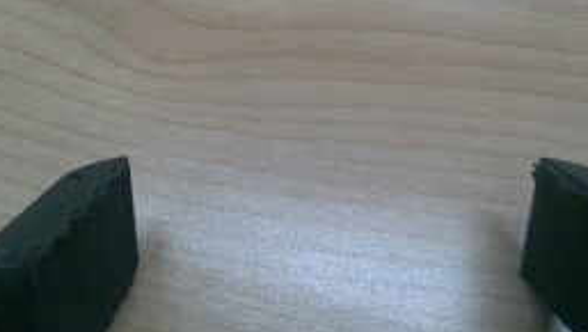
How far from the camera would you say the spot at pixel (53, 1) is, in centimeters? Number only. 13.6
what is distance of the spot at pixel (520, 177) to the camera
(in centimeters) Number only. 11.2
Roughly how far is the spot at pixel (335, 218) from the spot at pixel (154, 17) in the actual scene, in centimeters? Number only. 7.4
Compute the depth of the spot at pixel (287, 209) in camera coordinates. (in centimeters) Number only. 10.8
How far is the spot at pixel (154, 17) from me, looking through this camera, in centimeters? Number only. 13.4
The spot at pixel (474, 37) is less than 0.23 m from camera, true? Yes
